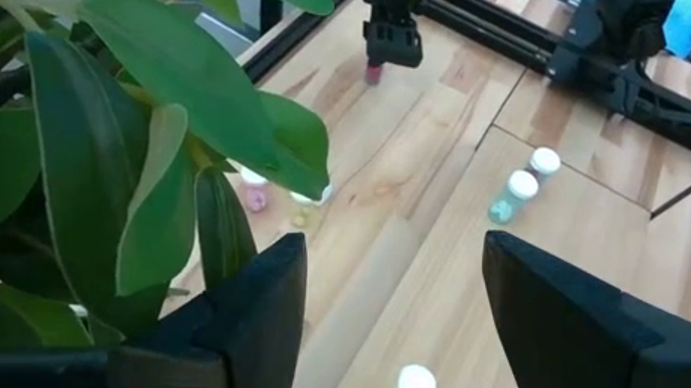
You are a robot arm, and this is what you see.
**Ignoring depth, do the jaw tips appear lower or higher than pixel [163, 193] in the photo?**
lower

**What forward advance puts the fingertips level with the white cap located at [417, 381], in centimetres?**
16.7 centimetres

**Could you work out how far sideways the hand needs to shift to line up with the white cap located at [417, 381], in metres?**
0.035 metres right

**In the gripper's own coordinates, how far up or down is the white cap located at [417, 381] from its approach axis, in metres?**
0.195 metres down

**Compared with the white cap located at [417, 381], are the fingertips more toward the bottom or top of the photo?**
top

